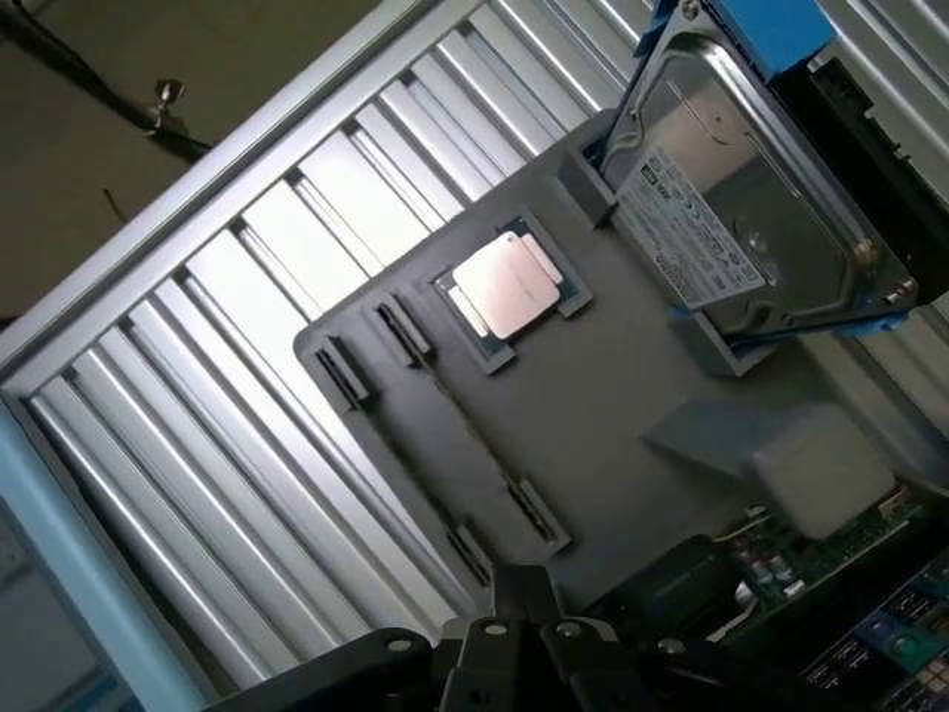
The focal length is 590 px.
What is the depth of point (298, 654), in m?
0.301
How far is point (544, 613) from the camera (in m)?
0.122
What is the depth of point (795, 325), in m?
0.205
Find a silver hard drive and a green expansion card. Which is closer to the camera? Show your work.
Silver hard drive: pixel (752, 238), depth: about 18.5 cm
Green expansion card: pixel (786, 564), depth: about 22.1 cm
Compare the depths: 18.5 < 22.1
Closer to the camera: silver hard drive
